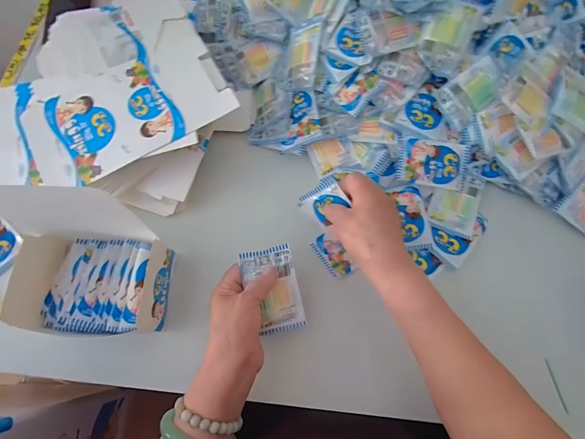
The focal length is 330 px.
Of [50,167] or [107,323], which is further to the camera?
[50,167]

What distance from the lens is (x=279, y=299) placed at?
392mm

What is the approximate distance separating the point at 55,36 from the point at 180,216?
310 millimetres

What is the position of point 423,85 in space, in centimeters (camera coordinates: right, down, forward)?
(18.5, -18.8, 46.6)

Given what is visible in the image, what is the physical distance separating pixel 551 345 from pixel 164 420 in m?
0.462

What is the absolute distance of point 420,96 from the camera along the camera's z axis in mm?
475

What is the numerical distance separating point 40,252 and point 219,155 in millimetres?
258

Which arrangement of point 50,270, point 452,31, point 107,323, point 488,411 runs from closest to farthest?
1. point 488,411
2. point 107,323
3. point 50,270
4. point 452,31

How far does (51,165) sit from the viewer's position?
16.34 inches

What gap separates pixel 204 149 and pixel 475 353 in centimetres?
40.5

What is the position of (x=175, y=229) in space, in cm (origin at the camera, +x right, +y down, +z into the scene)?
(-18.1, 1.6, 50.6)

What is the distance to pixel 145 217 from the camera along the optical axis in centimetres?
47.0

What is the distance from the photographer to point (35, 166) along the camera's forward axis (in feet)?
1.382

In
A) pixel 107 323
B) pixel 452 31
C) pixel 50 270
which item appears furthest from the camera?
pixel 452 31

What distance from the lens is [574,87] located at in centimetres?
45.4

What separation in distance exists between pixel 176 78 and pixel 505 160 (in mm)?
459

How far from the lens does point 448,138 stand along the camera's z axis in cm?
47.6

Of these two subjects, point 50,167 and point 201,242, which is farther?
point 201,242

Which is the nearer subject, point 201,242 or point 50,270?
point 50,270

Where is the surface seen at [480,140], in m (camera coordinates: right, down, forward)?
(0.266, -0.111, 0.465)

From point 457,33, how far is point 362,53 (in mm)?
133

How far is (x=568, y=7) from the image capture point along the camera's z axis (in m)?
0.491

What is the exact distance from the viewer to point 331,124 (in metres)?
0.479
